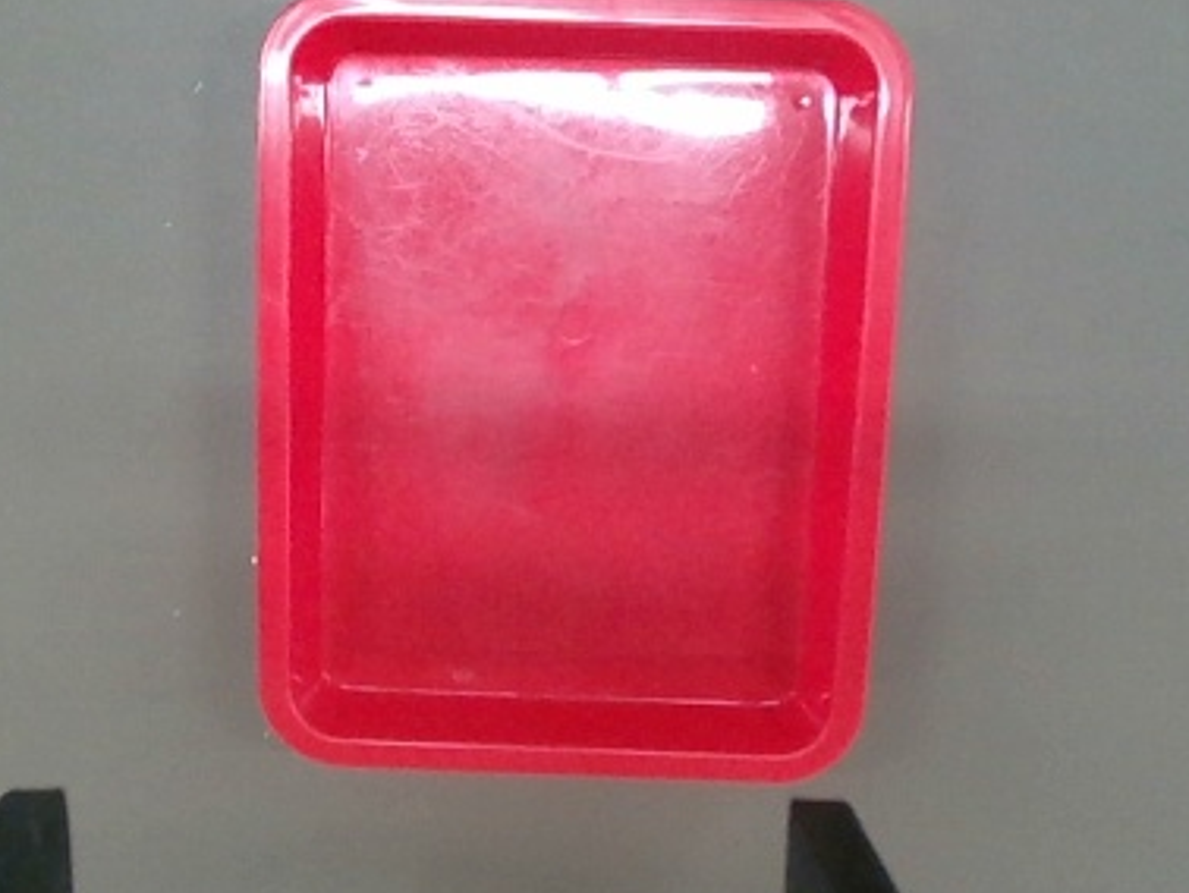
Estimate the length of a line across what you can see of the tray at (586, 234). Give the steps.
True size ≈ 26.1 cm
Edge pixels: (260, 374), (886, 392)
Size in pixels = √((886 − 260)² + (392 − 374)²) = 626 px
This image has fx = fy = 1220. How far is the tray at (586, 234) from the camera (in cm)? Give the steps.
Depth = focal length × true size ÷ size in pixels = 1220 × 26.1 ÷ 626 = 50.9 cm
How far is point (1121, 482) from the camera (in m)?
0.540
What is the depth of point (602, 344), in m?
0.535
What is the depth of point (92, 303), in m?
0.538
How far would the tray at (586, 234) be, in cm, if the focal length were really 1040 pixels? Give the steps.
Depth = focal length × true size ÷ size in pixels = 1040 × 26.1 ÷ 626 = 43.4 cm
